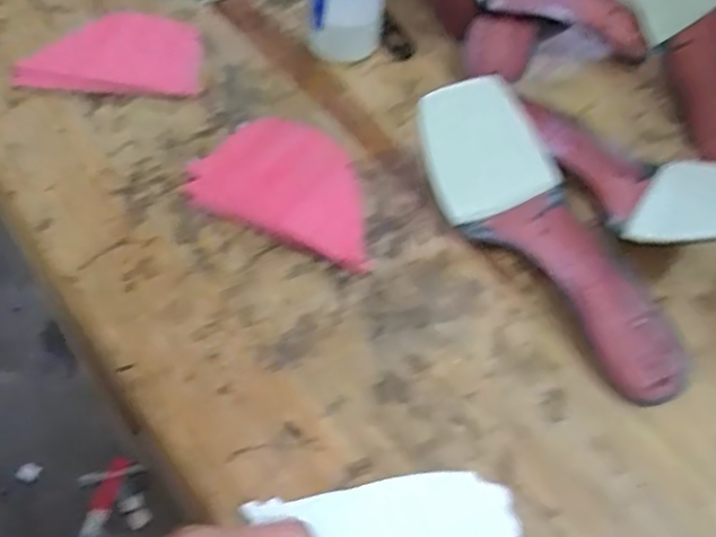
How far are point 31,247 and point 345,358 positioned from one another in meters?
0.23

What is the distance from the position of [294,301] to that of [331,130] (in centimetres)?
16.1

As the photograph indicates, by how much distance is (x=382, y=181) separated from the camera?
53.5 centimetres

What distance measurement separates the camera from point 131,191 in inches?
20.25

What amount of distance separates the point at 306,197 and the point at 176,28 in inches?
8.80

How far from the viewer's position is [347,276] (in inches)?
19.05

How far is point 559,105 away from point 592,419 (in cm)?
28.1

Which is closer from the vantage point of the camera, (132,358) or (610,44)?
(132,358)

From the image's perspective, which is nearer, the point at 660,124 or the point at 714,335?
the point at 714,335

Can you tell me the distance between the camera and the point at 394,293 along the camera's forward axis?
0.48m

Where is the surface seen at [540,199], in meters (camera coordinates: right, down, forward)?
(0.131, -0.050, 0.516)

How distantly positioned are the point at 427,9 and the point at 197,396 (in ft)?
1.33

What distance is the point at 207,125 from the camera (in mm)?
558

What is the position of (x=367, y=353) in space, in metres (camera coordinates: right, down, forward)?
(0.006, 0.054, 0.452)

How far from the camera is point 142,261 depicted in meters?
0.48

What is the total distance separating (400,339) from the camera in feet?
1.50

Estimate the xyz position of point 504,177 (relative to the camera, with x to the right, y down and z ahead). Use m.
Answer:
(0.104, -0.065, 0.509)

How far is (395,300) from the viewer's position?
47.6cm

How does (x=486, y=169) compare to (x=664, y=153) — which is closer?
(x=486, y=169)

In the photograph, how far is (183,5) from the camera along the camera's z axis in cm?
64.3

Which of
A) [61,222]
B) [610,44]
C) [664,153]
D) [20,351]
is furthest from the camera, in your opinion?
[20,351]

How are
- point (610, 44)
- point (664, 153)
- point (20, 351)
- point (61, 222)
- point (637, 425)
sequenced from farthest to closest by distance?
point (20, 351)
point (610, 44)
point (664, 153)
point (61, 222)
point (637, 425)

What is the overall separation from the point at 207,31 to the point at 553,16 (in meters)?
0.30
